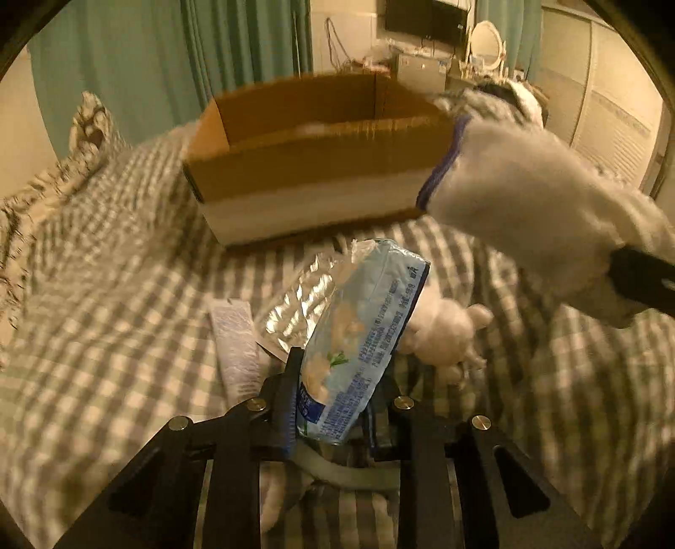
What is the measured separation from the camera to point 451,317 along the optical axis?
143 mm

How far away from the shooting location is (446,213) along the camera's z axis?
0.077 metres

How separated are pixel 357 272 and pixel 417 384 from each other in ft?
0.363

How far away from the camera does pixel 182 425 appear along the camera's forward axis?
64 millimetres

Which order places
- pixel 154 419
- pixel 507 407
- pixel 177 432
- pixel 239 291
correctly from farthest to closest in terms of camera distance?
pixel 239 291 > pixel 507 407 > pixel 154 419 > pixel 177 432

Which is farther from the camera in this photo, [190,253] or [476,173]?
[190,253]

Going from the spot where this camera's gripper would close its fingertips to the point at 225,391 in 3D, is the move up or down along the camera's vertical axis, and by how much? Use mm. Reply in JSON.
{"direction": "down", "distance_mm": 28}

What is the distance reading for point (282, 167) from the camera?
6.38 inches

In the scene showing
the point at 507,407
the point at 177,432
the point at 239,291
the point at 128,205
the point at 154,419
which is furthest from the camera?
the point at 128,205

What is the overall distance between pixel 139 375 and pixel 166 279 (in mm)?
90

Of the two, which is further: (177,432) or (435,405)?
(435,405)

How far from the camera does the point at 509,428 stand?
10.7 cm

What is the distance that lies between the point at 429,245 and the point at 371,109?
0.227 metres

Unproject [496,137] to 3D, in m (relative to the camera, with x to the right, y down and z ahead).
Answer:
(0.060, -0.054, 0.066)

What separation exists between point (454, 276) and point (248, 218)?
0.563 feet

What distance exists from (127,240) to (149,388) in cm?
19.8

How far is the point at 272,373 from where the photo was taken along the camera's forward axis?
0.166 metres

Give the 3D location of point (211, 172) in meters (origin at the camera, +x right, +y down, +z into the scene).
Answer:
(-0.079, -0.079, 0.151)

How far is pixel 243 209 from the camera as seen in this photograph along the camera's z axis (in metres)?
0.184

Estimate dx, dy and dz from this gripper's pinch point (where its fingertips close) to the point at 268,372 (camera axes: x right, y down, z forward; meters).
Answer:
(-0.040, 0.021, 0.035)

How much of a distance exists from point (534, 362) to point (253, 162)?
217 mm

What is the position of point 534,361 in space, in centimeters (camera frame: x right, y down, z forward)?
(12.2, 4.3, 11.3)

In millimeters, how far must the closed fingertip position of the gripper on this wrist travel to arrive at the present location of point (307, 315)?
58

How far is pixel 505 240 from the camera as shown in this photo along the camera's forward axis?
7.3 centimetres

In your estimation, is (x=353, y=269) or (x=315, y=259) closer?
(x=353, y=269)

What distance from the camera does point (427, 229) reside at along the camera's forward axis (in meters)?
0.225

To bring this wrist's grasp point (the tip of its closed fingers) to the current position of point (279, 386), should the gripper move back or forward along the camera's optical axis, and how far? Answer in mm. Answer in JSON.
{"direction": "back", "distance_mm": 43}
